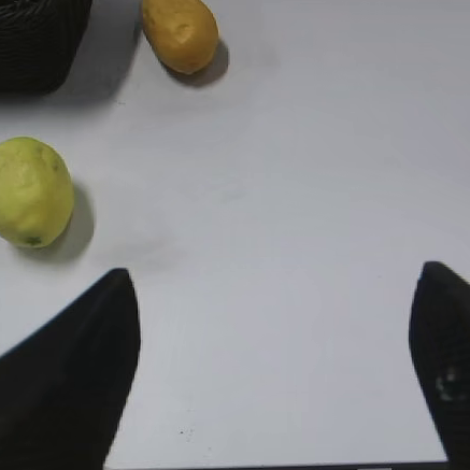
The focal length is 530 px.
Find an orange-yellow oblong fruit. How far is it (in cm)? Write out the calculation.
Location: (181, 23)
Endpoints: (148, 40), (209, 9)
Size in the image = sqrt((209 - 148)^2 + (40 - 9)^2) = 68 px
True size ≈ 6.6 cm
Distance from the camera = focal length * true size / size in the image = 530 * 6.6 / 68 = 51.4 cm
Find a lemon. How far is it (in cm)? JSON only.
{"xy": [25, 191], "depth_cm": 36.4}
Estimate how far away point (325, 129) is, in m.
0.469
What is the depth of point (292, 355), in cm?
34.9
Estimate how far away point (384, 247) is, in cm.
39.3
